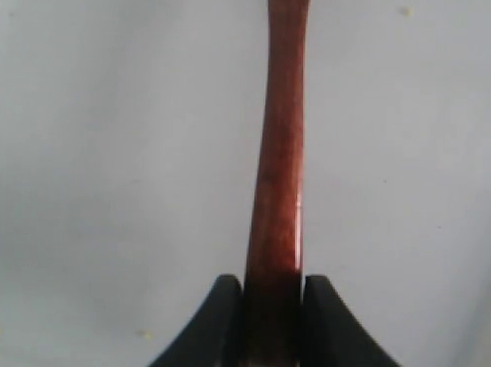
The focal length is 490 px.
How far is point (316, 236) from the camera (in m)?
0.146
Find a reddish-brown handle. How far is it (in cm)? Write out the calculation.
Location: (274, 256)
Endpoints: (257, 186), (301, 188)
Size in the image = √((301 − 257)² + (188 − 186)²) = 44 px
Real size ≈ 1.0 cm
Depth = focal length × real size / size in the image = 490 × 1.0 / 44 = 11.1 cm
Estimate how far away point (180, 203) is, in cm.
14.1
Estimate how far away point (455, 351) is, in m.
0.157
